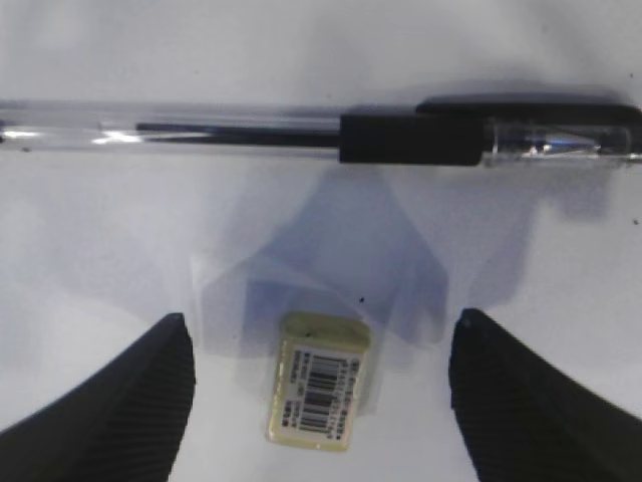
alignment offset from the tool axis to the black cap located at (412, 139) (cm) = 2.0 right, then 4.6 up
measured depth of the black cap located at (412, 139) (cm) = 10.2
